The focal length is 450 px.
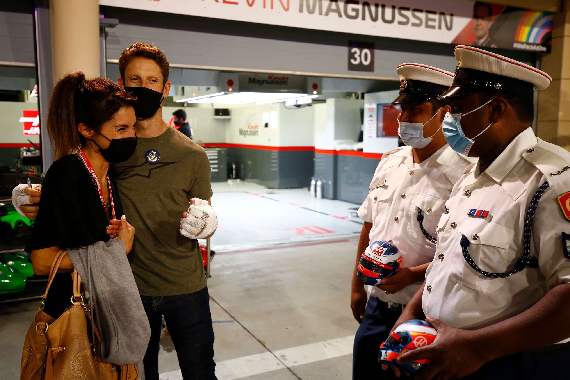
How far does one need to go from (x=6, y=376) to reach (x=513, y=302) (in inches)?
114

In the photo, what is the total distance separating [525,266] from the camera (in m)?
1.22

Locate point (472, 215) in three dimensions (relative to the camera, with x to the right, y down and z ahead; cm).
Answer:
(56, 8, 134)

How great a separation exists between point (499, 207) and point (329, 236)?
208 inches

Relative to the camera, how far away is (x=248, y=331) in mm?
3430

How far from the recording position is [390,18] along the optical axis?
4.83m

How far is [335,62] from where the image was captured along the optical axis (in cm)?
492

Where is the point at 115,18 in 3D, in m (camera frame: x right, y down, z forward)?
(-1.51, -1.53, 3.97)

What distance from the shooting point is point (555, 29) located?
5863mm

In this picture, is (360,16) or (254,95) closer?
(360,16)

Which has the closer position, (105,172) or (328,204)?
(105,172)

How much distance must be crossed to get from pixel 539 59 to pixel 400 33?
99.4 inches

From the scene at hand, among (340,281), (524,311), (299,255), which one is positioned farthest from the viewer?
(299,255)

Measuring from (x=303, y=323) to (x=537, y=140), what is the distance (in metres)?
2.62

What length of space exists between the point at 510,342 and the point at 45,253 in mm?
1395

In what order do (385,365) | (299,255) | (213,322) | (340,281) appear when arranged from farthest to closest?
(299,255)
(340,281)
(213,322)
(385,365)

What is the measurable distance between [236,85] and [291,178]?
5684 mm

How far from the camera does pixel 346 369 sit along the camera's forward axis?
2.86 metres

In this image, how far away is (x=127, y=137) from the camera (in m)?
1.61

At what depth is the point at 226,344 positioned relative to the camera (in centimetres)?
320

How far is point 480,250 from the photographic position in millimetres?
1280

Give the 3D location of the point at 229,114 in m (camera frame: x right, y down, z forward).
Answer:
(-1.76, -2.41, 14.25)

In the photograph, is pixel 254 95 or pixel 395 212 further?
pixel 254 95
